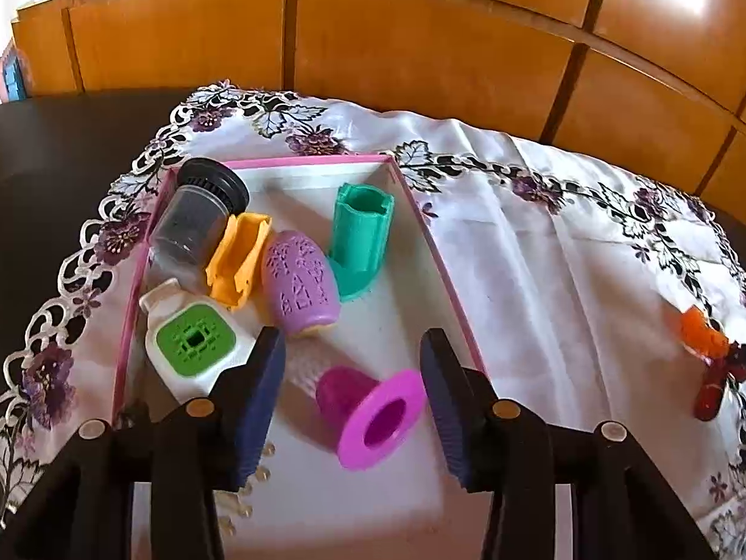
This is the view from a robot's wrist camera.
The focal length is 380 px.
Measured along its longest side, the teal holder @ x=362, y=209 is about 73 mm.
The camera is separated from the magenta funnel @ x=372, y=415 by 148 mm.
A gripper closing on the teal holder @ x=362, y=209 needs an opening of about 34 mm.
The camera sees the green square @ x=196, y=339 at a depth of 164 mm.
